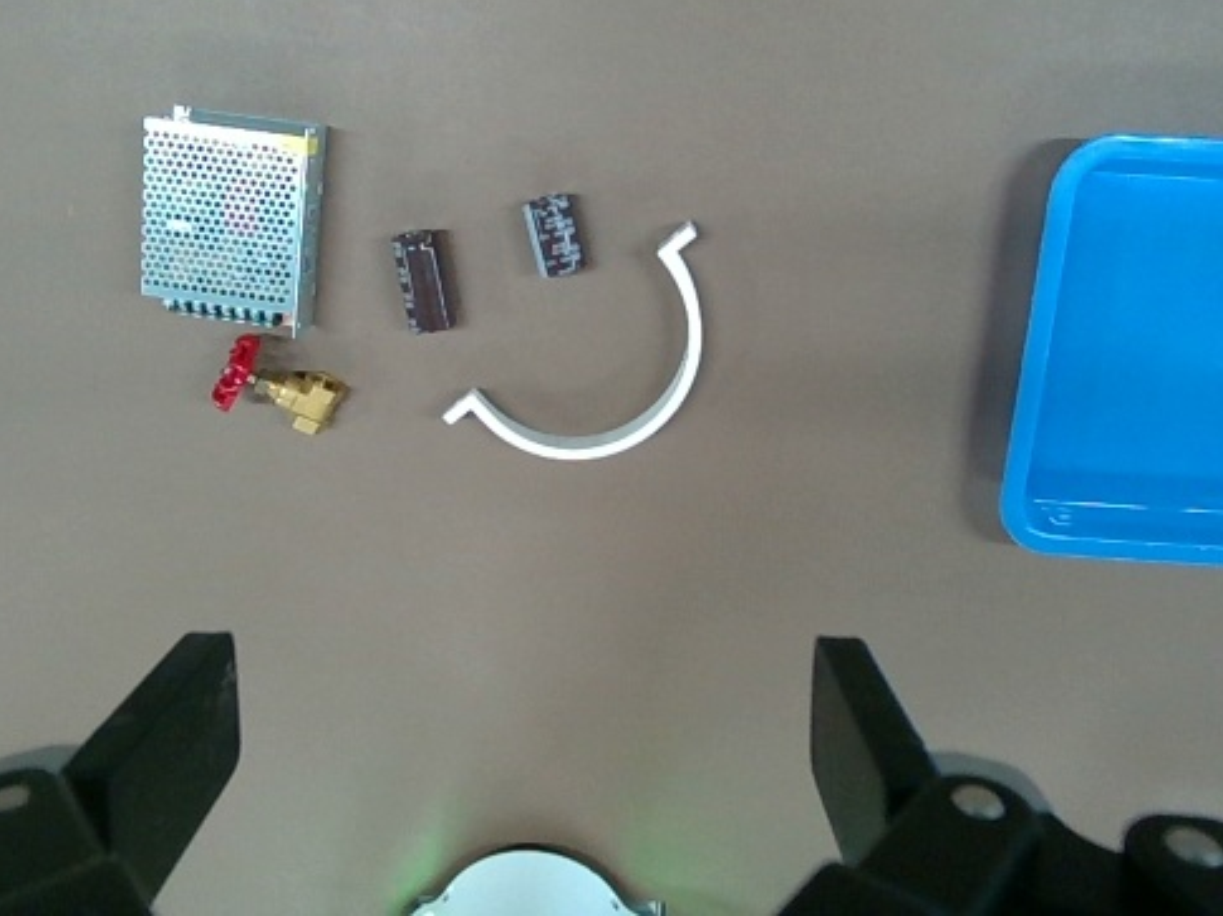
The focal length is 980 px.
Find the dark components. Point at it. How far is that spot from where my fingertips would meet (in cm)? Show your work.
Where the fingertips would meet: at (524, 690), depth: about 16.4 cm
Dark components: at (563, 235), depth: about 59.3 cm
Forward = object depth - fingertip depth = 59.3 - 16.4 = 42.9 cm
Right of the fingertips: about -0.3 cm
Down from the fingertips: about -11.4 cm
Straight-line distance = sqrt(forward^2 + right^2 + down^2) = sqrt(42.9^2 + (-0.3)^2 + (-11.4)^2) = 44.4 cm
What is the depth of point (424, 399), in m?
0.65
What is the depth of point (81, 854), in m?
0.09
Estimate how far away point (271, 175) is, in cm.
57.9
